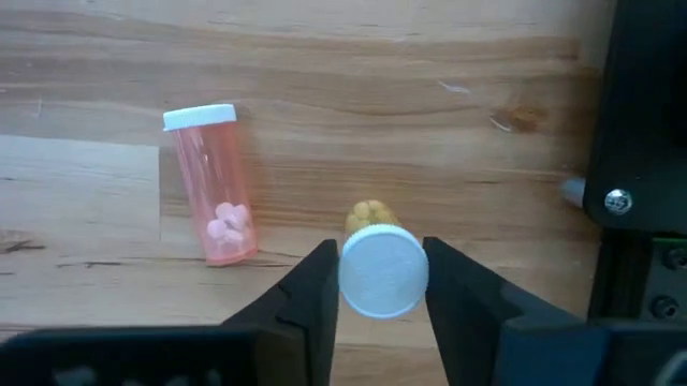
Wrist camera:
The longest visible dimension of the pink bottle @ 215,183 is 0.071 meters.
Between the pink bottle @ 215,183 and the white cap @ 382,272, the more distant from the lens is the pink bottle.
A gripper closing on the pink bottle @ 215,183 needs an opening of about 0.029 meters.
